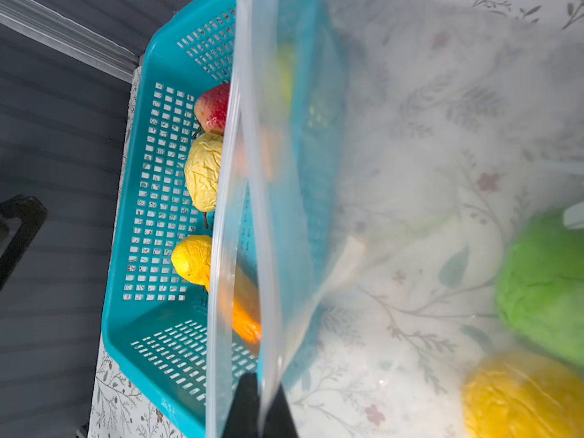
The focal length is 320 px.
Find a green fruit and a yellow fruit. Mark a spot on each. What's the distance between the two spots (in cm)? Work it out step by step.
Green fruit: pixel (554, 281), depth: about 15.9 cm
Yellow fruit: pixel (526, 404), depth: about 15.1 cm
Difference across the image: about 5.7 cm
Depth difference = 15.9 - 15.1 = 0.8 cm
Distance = sqrt(difference across the image^2 + depth difference^2) = sqrt(5.7^2 + 0.8^2) = 5.8 cm
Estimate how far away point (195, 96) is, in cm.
42.1
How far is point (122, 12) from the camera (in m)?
0.60
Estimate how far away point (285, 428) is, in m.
0.07
